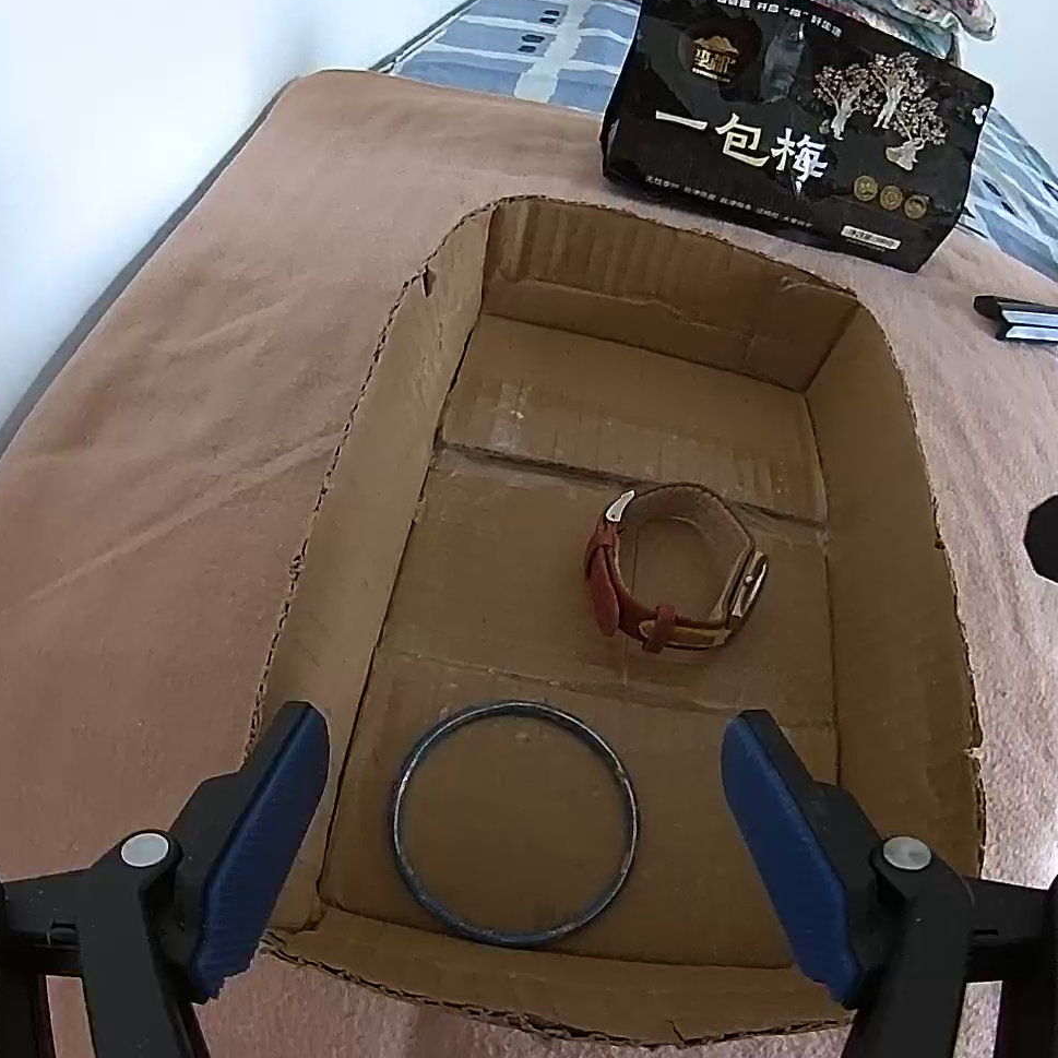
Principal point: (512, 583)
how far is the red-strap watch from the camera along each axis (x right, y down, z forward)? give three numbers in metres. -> (0.062, -0.013, 0.232)
